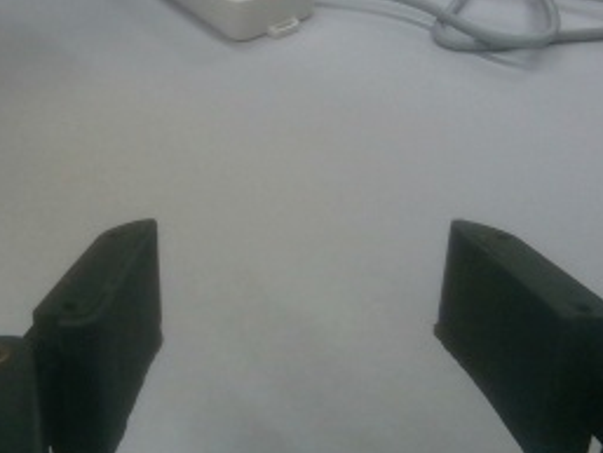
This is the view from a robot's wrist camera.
[request] Tell which is farther away: point (294, 156) or point (585, 59). Use a full sentence.
[reply] Measured from the camera, the farther of point (294, 156) and point (585, 59) is point (585, 59).
[request] For my depth test, please say which of point (153, 80) and point (324, 376) is the farther object. Use a full sentence.
[reply] Measured from the camera, the farther of point (153, 80) and point (324, 376) is point (153, 80).
[request] Determine whether point (85, 149) is positioned at a distance of less than 11 cm from the camera.
[reply] no
[request] Let me know the depth of point (428, 55). Use a full sentence.
[reply] From the viewpoint of this photo, point (428, 55) is 31.8 cm away.
[request] Tell me the distance from the viewpoint to point (238, 282). Use a full sentence.
[reply] The distance from the camera to point (238, 282) is 20.6 cm.
